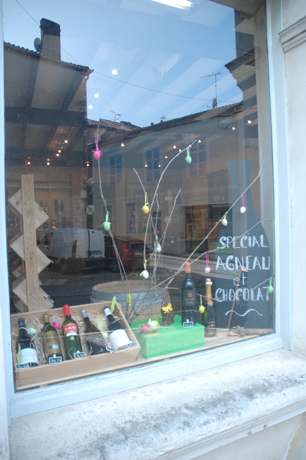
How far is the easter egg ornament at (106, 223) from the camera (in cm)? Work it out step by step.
Endpoints: (107, 210), (106, 231)
Actual span ≈ 9.8 cm
Span in the image = sqrt((107 - 106)^2 + (231 - 210)^2) = 21 px
Focal length ≈ 340 px
Depth = focal length * actual span / span in the image = 340 * 9.8 / 21 = 158.7 cm
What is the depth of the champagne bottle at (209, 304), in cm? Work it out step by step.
Endpoints: (207, 278), (209, 337)
Actual span ≈ 33.1 cm
Span in the image = sqrt((209 - 207)^2 + (337 - 278)^2) = 59 px
Depth = focal length * actual span / span in the image = 340 * 33.1 / 59 = 190.7 cm
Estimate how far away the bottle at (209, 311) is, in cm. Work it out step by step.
Endpoints: (207, 278), (209, 337)
Actual span ≈ 33.3 cm
Span in the image = sqrt((209 - 207)^2 + (337 - 278)^2) = 59 px
Depth = focal length * actual span / span in the image = 340 * 33.3 / 59 = 191.9 cm
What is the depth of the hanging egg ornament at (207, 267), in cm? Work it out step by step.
Endpoints: (207, 251), (206, 273)
Actual span ≈ 12.1 cm
Span in the image = sqrt((207 - 206)^2 + (273 - 251)^2) = 22 px
Depth = focal length * actual span / span in the image = 340 * 12.1 / 22 = 187.0 cm
